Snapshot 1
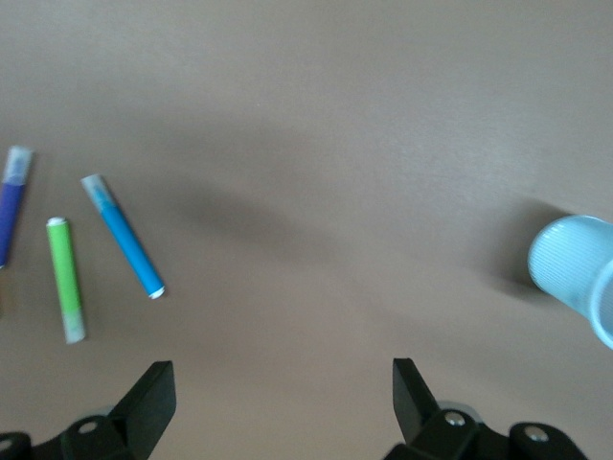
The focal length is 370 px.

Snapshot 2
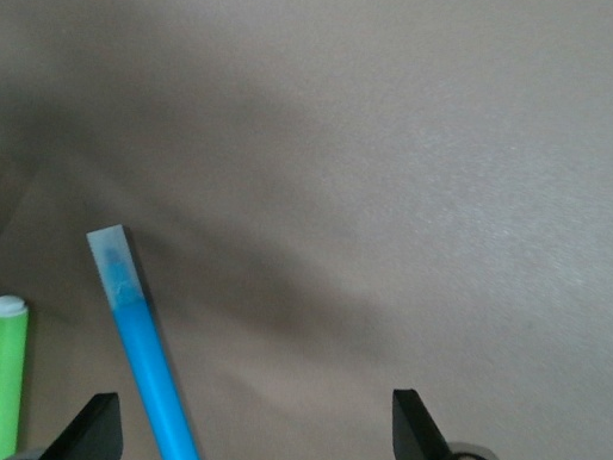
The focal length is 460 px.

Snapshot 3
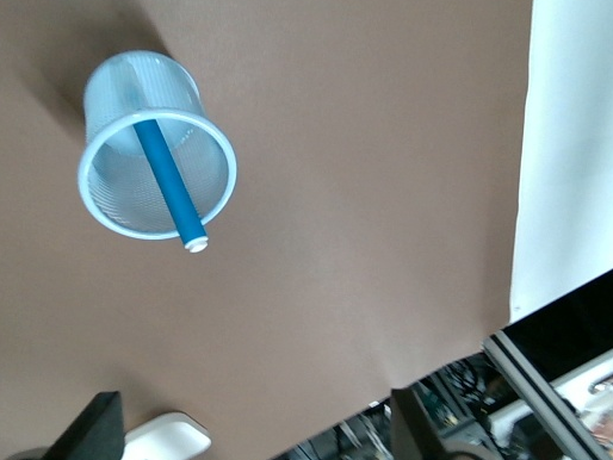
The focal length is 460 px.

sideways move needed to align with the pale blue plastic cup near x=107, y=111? Roughly 0.088 metres left.
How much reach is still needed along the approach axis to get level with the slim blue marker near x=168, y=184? The slim blue marker near x=168, y=184: 0.127 metres.
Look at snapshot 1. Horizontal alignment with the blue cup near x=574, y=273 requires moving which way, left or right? I'd say right.
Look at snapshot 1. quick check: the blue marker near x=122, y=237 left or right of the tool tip left
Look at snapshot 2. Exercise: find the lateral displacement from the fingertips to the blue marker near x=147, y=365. 0.050 metres left to line up with the blue marker near x=147, y=365.
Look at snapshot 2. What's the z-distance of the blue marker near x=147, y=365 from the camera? Around 0.200 metres.
